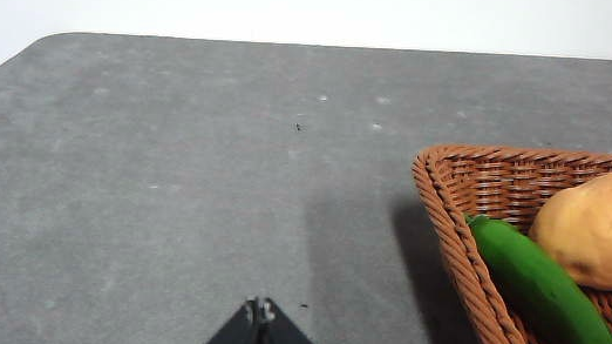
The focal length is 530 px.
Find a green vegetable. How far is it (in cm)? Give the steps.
Location: (546, 296)
Opposite edges: (545, 338), (594, 308)
Apparent span = √((594 - 545)² + (338 - 308)²) = 57 px
True span ≈ 2.6 cm
Distance = focal length · true span / apparent span = 530 · 2.6 / 57 = 24.2 cm
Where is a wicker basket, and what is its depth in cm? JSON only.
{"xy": [504, 183], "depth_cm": 34.3}
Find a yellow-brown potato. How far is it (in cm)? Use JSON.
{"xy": [580, 224], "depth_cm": 28.8}
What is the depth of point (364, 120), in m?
0.526
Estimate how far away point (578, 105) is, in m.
0.589
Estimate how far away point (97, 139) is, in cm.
46.2
